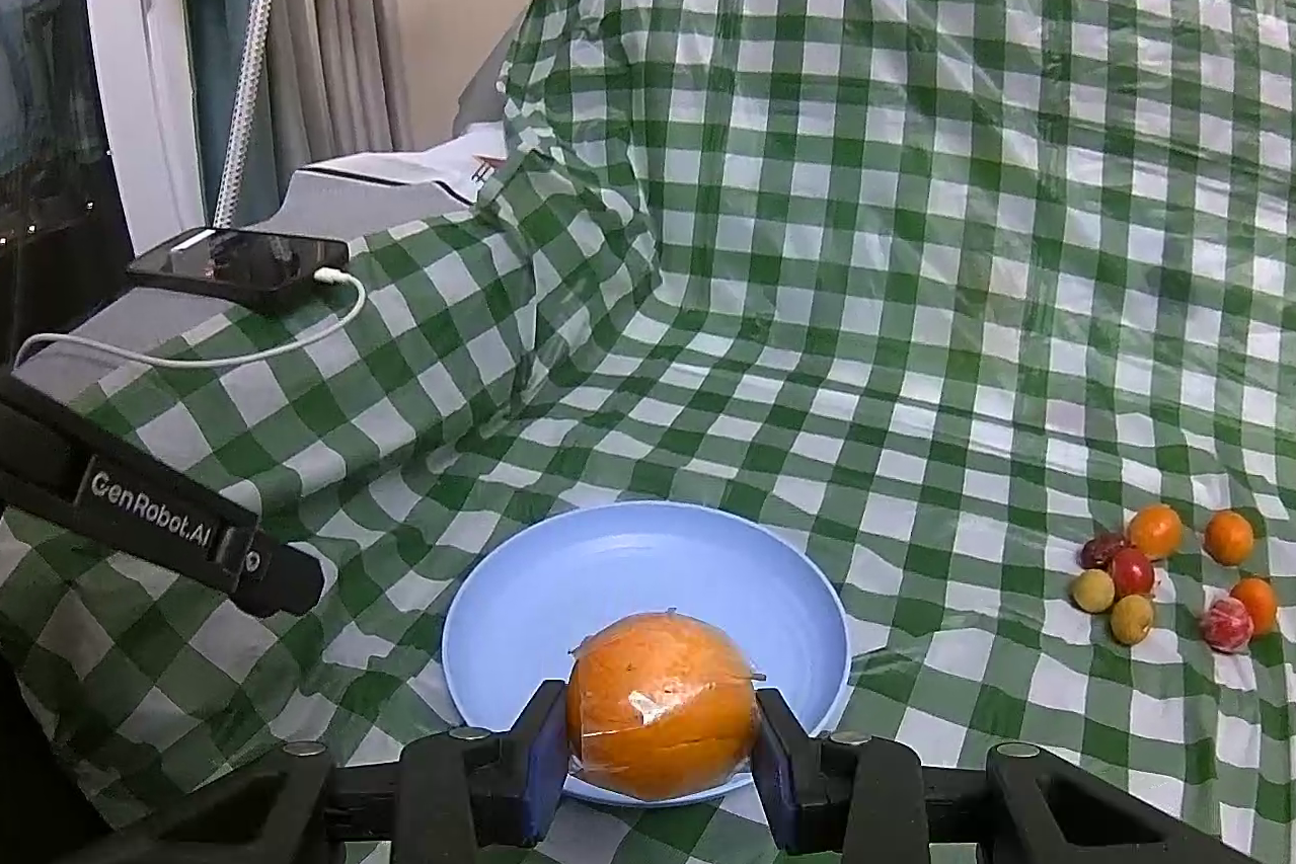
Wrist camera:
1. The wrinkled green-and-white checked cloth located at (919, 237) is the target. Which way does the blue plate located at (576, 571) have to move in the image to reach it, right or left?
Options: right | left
right
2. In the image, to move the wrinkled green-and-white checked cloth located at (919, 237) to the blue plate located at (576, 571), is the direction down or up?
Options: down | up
down
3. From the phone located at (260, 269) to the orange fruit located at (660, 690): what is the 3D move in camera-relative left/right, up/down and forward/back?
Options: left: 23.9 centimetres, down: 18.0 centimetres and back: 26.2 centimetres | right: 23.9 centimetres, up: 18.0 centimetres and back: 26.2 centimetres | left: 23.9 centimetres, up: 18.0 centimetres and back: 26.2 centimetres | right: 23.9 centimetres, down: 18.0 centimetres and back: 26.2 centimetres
right: 23.9 centimetres, down: 18.0 centimetres and back: 26.2 centimetres
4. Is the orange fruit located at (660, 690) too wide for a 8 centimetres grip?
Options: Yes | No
No
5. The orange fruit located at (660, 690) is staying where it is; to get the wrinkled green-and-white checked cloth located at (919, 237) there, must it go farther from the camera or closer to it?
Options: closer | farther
closer
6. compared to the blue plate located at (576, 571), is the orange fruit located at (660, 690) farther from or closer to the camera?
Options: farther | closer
closer
